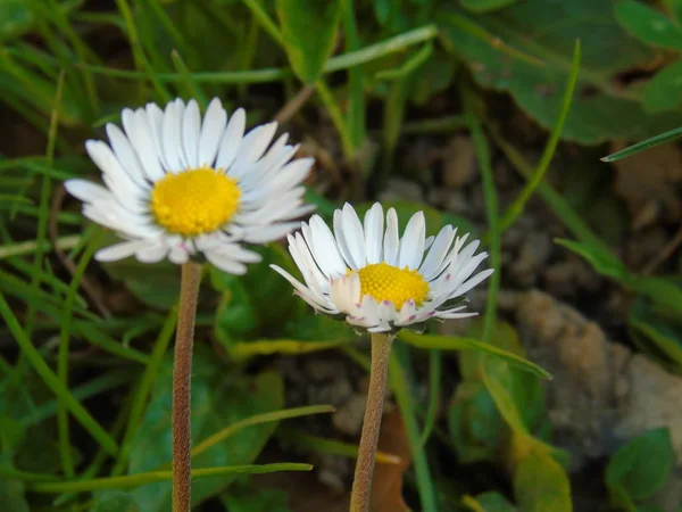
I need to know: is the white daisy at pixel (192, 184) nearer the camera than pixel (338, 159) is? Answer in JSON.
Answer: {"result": true}
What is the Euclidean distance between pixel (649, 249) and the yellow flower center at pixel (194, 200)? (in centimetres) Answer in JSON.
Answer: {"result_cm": 8.0}
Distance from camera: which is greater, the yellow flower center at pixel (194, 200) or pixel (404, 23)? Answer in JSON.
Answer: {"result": "pixel (404, 23)"}
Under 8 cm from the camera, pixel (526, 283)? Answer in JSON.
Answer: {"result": false}
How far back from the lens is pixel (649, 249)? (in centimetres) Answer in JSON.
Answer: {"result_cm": 17.1}
